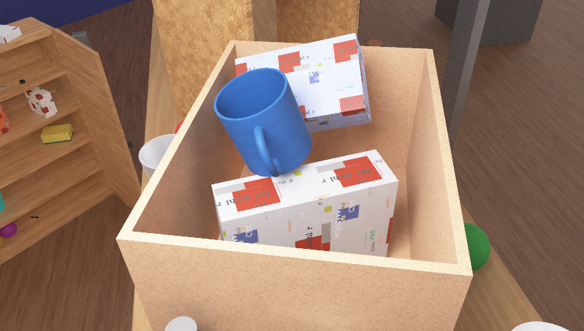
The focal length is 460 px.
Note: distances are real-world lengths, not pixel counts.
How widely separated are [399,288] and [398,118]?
0.400 metres

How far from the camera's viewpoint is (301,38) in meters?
1.103

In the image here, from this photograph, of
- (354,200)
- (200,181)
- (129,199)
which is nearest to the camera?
(354,200)

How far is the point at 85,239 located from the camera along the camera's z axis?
1841 millimetres

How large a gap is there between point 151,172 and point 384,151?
379 mm

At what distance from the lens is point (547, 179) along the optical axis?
6.708ft

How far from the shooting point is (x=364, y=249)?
61.9 cm

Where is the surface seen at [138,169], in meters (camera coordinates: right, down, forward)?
(-0.717, 0.018, 2.168)

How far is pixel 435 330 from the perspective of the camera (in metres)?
0.420

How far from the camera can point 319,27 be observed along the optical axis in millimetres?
1056

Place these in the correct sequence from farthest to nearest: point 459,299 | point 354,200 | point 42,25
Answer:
point 42,25, point 354,200, point 459,299

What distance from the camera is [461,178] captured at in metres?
2.062

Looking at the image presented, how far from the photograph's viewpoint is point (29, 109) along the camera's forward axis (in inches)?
68.15

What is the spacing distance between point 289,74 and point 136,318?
1.218 feet

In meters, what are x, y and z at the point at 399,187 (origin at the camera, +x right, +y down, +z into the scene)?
(0.176, 0.037, 0.763)

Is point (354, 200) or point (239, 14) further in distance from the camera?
point (239, 14)

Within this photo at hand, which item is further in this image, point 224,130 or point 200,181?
point 224,130

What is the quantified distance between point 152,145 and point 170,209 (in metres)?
0.257

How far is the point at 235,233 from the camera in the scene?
527 mm

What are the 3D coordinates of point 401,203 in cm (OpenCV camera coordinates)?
(17.3, 6.1, 73.4)

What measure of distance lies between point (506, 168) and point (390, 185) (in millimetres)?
1775

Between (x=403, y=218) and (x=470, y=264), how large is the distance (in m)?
0.337

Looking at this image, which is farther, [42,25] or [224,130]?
[42,25]
